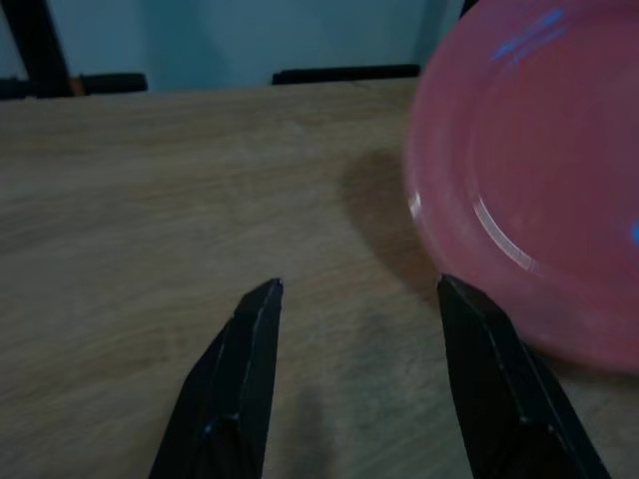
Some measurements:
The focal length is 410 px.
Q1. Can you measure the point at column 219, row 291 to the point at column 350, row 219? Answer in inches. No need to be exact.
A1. 4

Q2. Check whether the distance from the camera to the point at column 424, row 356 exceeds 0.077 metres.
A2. yes

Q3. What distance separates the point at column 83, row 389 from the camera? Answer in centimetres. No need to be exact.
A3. 16

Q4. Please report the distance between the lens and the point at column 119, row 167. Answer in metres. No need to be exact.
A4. 0.28

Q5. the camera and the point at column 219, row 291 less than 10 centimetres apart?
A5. no

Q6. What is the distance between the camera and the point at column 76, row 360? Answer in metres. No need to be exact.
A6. 0.17

